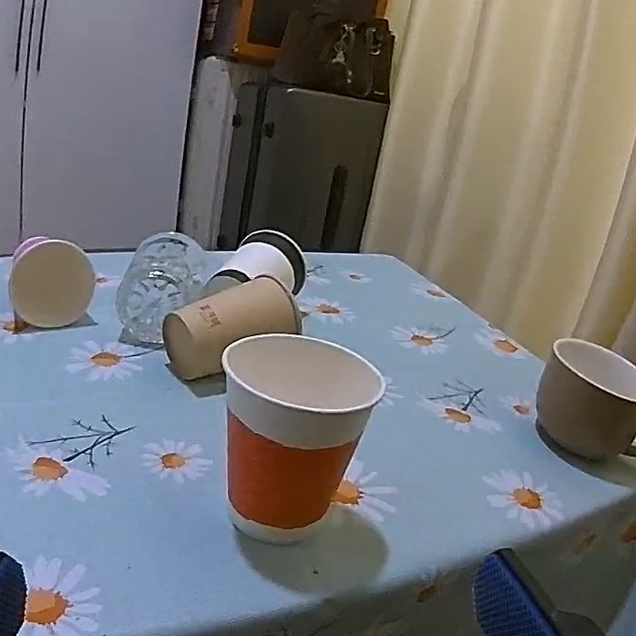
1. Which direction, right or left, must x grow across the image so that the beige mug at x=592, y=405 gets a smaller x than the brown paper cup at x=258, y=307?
left
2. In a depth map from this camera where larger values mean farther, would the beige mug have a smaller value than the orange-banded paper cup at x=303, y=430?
no
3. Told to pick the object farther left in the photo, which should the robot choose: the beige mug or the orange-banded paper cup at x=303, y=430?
the orange-banded paper cup
